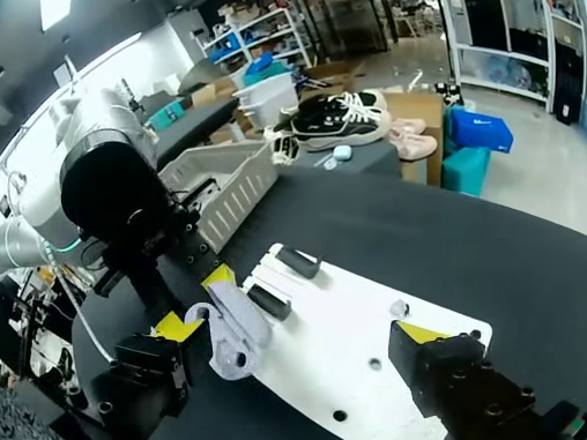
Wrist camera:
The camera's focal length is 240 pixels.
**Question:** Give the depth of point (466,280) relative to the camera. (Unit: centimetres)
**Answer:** Somewhere near 21 centimetres.

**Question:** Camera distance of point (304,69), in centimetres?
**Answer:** 265 centimetres or so.

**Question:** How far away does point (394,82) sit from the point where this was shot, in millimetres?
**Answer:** Around 2520 millimetres.

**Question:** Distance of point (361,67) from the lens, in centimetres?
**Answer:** The camera is 226 centimetres from point (361,67).

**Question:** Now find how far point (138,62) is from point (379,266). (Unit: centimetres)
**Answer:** Estimated: 517 centimetres.

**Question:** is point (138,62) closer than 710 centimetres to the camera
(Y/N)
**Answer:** Y

